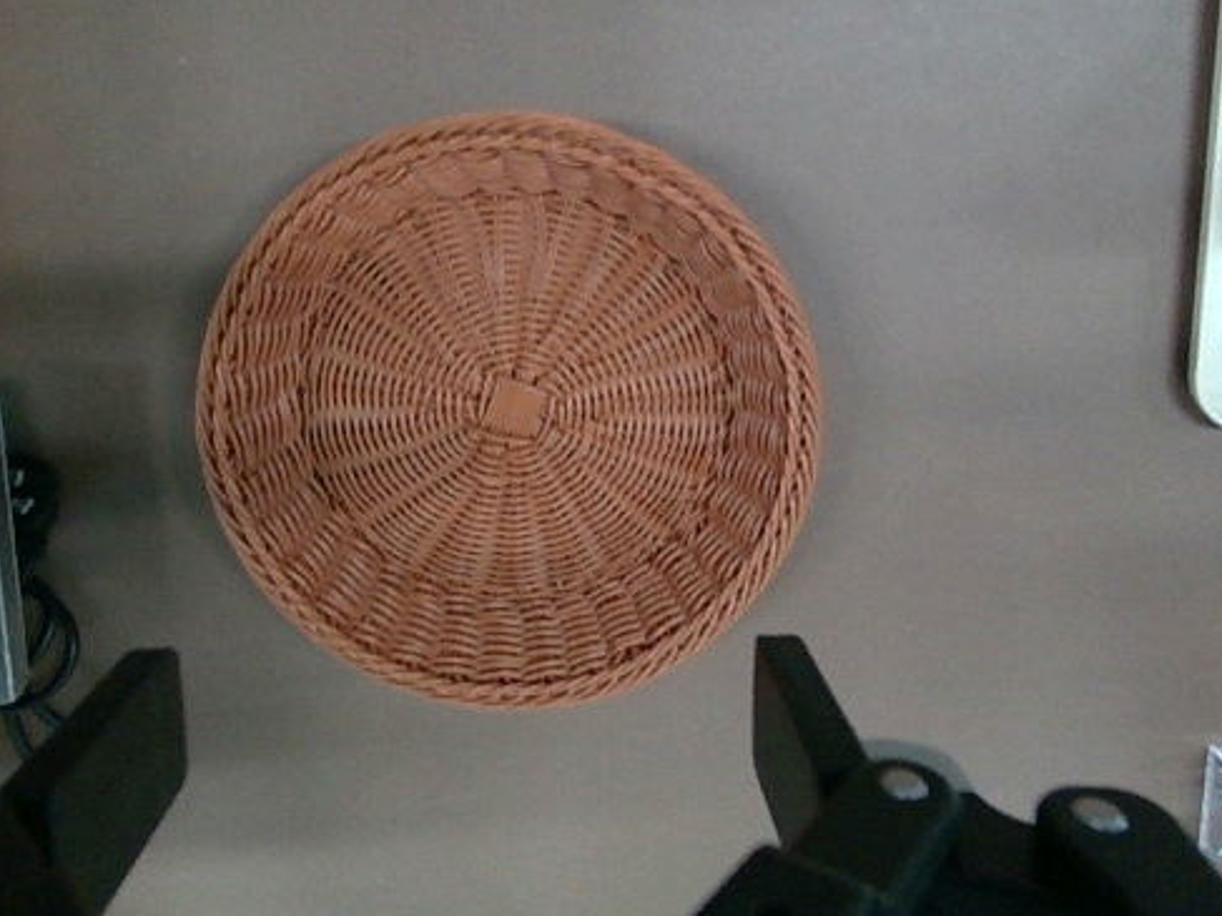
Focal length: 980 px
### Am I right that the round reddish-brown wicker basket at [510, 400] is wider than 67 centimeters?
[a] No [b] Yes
[a]

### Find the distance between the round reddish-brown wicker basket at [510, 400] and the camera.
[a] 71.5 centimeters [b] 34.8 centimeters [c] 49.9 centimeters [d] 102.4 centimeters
[c]

